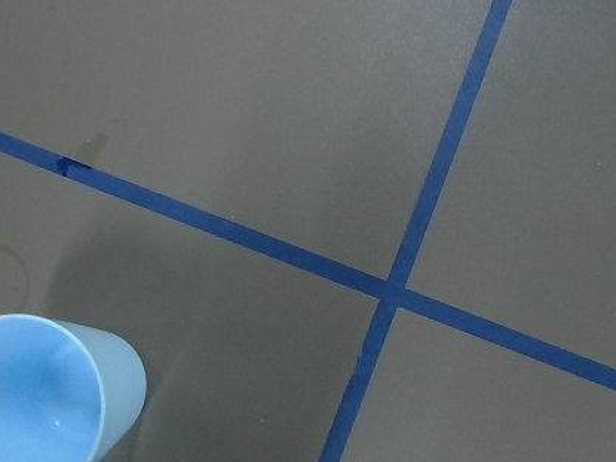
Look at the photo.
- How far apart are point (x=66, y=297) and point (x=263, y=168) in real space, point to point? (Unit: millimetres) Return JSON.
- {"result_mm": 123}
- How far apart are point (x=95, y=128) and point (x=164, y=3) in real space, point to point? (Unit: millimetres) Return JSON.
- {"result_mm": 79}
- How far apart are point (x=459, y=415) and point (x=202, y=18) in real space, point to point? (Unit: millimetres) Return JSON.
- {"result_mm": 251}
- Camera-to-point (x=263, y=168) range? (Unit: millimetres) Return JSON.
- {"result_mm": 367}
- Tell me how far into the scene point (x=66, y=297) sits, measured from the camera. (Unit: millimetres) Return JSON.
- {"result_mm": 371}
